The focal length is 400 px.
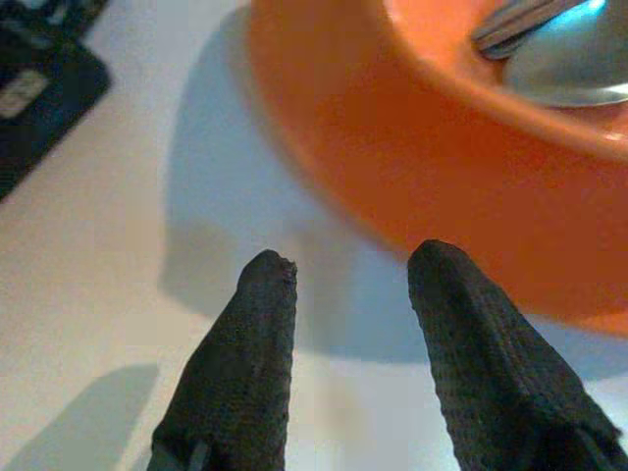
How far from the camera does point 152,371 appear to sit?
0.140m

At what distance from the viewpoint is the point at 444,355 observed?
7.6 centimetres

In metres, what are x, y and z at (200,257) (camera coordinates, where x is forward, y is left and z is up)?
(0.155, 0.046, -0.008)

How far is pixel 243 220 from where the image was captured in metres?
0.159

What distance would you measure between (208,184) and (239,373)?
0.394 feet

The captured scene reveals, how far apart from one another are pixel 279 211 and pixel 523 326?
108mm

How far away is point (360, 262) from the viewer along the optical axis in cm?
14.6

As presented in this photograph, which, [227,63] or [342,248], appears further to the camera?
[227,63]

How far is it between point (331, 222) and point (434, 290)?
75 millimetres

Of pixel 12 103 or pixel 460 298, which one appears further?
pixel 12 103

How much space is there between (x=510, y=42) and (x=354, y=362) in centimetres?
14.5

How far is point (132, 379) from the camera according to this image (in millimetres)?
140

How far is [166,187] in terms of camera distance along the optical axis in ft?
0.556

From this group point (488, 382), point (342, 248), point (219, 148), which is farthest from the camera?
point (219, 148)

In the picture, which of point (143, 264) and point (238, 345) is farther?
point (143, 264)

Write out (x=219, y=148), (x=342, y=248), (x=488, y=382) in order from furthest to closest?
1. (x=219, y=148)
2. (x=342, y=248)
3. (x=488, y=382)

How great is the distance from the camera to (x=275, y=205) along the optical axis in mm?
160

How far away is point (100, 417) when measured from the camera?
13.6 cm

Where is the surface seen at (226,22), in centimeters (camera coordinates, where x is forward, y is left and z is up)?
(20.1, 4.7, 11.0)

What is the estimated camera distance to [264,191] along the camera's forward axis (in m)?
0.162

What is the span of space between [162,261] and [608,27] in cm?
18.5

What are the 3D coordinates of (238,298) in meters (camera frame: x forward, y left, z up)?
(0.076, 0.015, -0.012)

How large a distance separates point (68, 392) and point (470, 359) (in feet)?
0.459
